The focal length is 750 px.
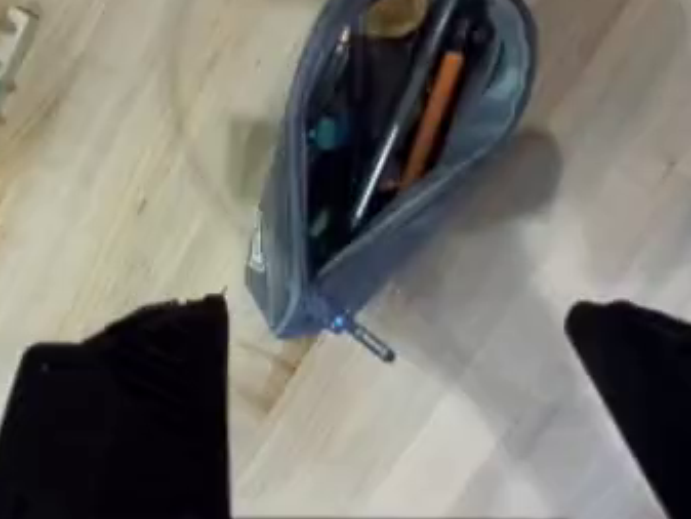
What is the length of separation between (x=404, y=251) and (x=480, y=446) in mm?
160

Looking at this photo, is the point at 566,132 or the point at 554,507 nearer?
the point at 566,132

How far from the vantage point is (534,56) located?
38.2 centimetres

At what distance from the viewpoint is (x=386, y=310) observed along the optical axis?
0.497 meters

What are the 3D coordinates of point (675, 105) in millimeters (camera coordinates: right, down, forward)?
(189, -89, 469)

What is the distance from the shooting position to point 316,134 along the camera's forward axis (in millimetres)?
444

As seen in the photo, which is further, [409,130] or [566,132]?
[566,132]

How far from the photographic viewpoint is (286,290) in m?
0.409

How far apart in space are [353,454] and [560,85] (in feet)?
0.888

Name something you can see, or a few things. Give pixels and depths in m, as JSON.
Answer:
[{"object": "orange pen", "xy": [429, 111], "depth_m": 0.432}]

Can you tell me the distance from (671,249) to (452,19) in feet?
0.642

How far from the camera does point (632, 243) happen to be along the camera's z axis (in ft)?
1.595

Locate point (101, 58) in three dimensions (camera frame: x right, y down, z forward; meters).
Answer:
(-0.157, -0.130, 0.465)

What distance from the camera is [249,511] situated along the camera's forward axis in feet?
1.741

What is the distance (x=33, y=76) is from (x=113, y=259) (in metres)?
0.132

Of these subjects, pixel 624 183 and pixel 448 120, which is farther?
pixel 624 183

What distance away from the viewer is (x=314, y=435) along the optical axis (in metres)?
0.517

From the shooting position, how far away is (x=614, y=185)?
479 millimetres
